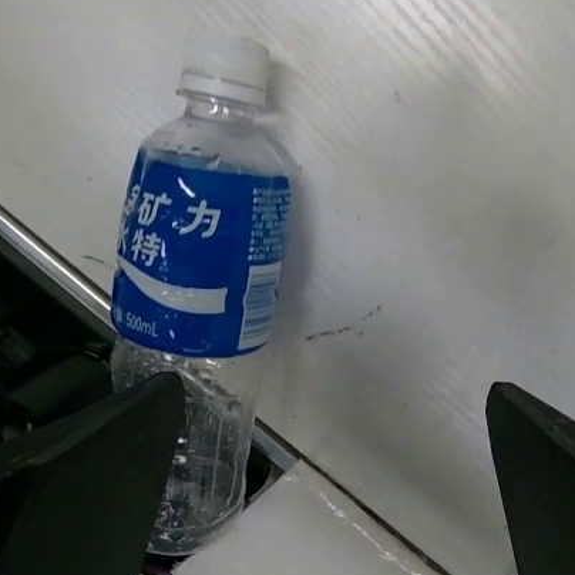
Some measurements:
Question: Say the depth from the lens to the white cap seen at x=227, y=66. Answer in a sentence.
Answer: The white cap seen at x=227, y=66 appears at a camera distance of 0.190 m.

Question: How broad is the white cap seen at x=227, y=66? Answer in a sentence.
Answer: Edge to edge, the white cap seen at x=227, y=66 spans 0.020 m.

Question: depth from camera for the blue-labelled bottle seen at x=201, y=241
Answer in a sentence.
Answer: From the viewpoint of this photo, the blue-labelled bottle seen at x=201, y=241 is 0.192 m away.

